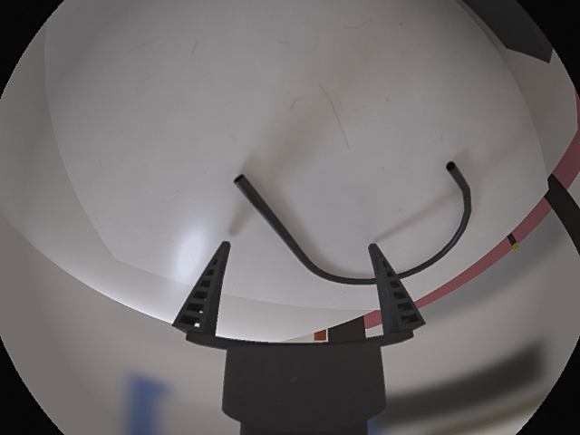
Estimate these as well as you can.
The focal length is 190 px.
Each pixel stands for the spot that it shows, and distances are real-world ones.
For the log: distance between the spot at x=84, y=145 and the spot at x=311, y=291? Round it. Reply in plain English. The spot at x=84, y=145 and the spot at x=311, y=291 are 26 cm apart.
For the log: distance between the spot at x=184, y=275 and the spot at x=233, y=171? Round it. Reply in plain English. The spot at x=184, y=275 and the spot at x=233, y=171 are 17 cm apart.
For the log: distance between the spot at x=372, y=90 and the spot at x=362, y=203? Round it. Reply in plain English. The spot at x=372, y=90 and the spot at x=362, y=203 are 7 cm apart.
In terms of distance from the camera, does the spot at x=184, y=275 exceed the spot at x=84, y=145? yes
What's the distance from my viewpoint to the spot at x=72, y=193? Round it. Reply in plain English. The camera sees the spot at x=72, y=193 at a depth of 11 cm.
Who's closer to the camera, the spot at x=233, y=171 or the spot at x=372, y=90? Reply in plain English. Between the spot at x=233, y=171 and the spot at x=372, y=90, the one that comes first in depth is the spot at x=372, y=90.
